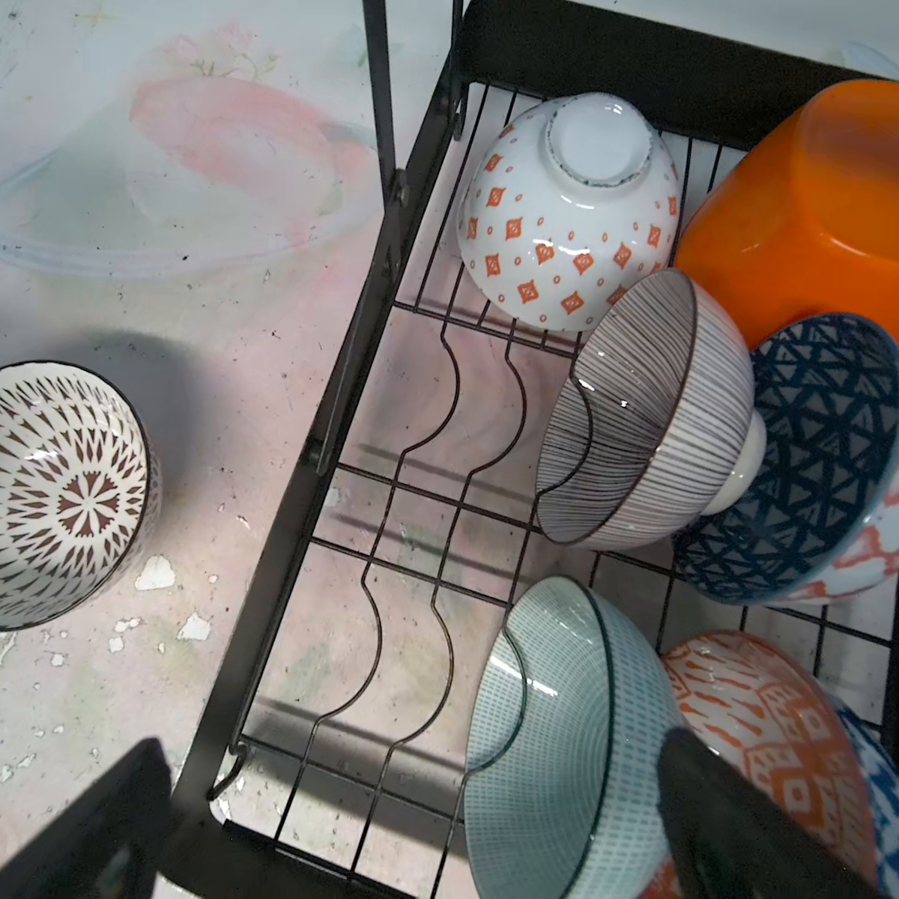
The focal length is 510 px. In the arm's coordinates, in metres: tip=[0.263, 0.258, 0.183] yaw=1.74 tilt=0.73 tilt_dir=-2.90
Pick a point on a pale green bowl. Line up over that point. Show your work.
Pale green bowl: at (562, 791)
Spot straight below the gripper: (422, 665)
Offset right in the picture ≈ 0.059 m
Offset up in the picture ≈ -0.042 m
Picture right, in the arm's axes = (cos(yaw), sin(yaw)) = (cos(1.74), sin(1.74)) = (-0.168, 0.986)
Picture up, in the arm's axes = (-sin(yaw), cos(yaw)) = (-0.986, -0.168)
Move = offset right × picture right + offset up × picture up = 0.059 × (-0.168, 0.986) + (-0.042) × (-0.986, -0.168) = (0.032, 0.065) m
Target = tip + move = (0.263, 0.258) + (0.032, 0.065) = (0.295, 0.323) m
Distance to move = √(0.032² + 0.065²) = 0.072 m
Lined up to begin with (within 0.02 m)? 0.072 ≥ 0.02, so no
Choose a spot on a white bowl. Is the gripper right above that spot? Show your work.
White bowl: at (567, 222)
Spot straight below the gripper: (422, 665)
Offset right in the picture ≈ 0.070 m
Offset up in the picture ≈ 0.187 m
Picture right, in the arm's axes = (cos(yaw), sin(yaw)) = (cos(1.74), sin(1.74)) = (-0.168, 0.986)
Picture up, in the arm's axes = (-sin(yaw), cos(yaw)) = (-0.986, -0.168)
Move = offset right × picture right + offset up × picture up = 0.070 × (-0.168, 0.986) + 0.187 × (-0.986, -0.168) = (-0.196, 0.038) m
Target = tip + move = (0.263, 0.258) + (-0.196, 0.038) = (0.067, 0.296) m
Distance to move = √((-0.196)² + 0.038²) = 0.200 m
Lined up (within 0.02 m)? 0.200 ≥ 0.02, so no
